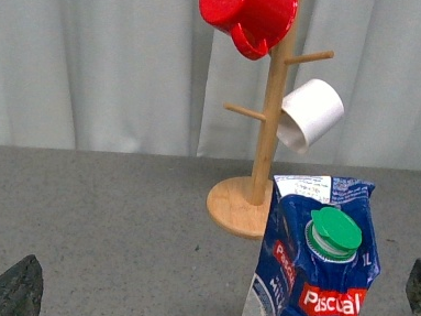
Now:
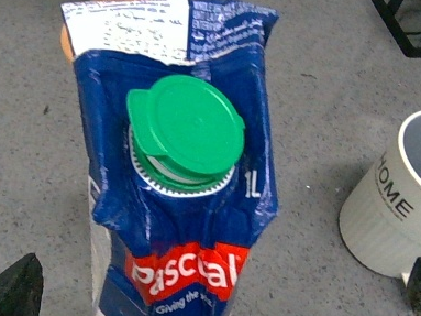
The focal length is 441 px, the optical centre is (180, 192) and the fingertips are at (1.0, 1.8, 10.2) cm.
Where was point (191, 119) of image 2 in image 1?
[338, 224]
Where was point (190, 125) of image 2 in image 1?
[337, 227]
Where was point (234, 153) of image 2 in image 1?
[358, 241]
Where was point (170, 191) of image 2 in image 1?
[326, 258]
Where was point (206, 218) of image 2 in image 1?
[342, 276]
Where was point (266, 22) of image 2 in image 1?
[369, 188]
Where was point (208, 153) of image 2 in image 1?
[346, 239]
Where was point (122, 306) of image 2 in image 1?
out of view
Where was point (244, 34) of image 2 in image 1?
[359, 192]
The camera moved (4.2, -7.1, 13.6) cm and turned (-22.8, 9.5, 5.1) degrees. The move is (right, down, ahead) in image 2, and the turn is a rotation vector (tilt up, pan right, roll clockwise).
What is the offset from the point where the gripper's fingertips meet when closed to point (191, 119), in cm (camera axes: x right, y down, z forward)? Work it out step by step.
Match in image 1: (338, 224)
Lens distortion: small
Corrected for the turn = (338, 224) rotated by (22.8, -9.5, -5.1) degrees = (259, 34)
Disparity in y = 34 − 119 = -85 px
Pixels from centre = 34 − 192 = -158 px
Depth = (focal length × move down − pixels from centre × move ahead) / disparity = (441 × (-7.1) − (-158) × 13.6) / (-85) = (-3131.1 − (-2148.8)) / (-85) = -982.3 / (-85) = 11.6 cm
Right of the camera = (x − centre x) × depth / focal length = (191 − 180) × 11.6 / 441 = 0.3 cm
Down from the camera = (y − centre y) × depth / focal length = (119 − 192) × 11.6 / 441 = -1.9 cm
From the fingertips = (right, down, depth) − fingertips = (0.3, -1.9, 11.6) − (1.0, 1.8, 10.2) = (-0.7, -3.7, 1.4) cm
Between the fingers? no
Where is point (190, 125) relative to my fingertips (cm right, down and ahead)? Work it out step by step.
Match in image 1: (337, 227)
Lens distortion: small
Corrected for the turn = (337, 227) rotated by (22.8, -9.5, -5.1) degrees = (258, 37)
Disparity in y = 37 − 125 = -88 px
Pixels from centre = 37 − 192 = -155 px
Depth = (focal length × move down − pixels from centre × move ahead) / disparity = (441 × (-7.1) − (-155) × 13.6) / (-88) = (-3131.1 − (-2108)) / (-88) = -1023.1 / (-88) = 11.6 cm
Right of the camera = (x − centre x) × depth / focal length = (190 − 180) × 11.6 / 441 = 0.3 cm
Down from the camera = (y − centre y) × depth / focal length = (125 − 192) × 11.6 / 441 = -1.8 cm
From the fingertips = (right, down, depth) − fingertips = (0.3, -1.8, 11.6) − (1.0, 1.8, 10.2) = (-0.7, -3.6, 1.4) cm
Between the fingers? no
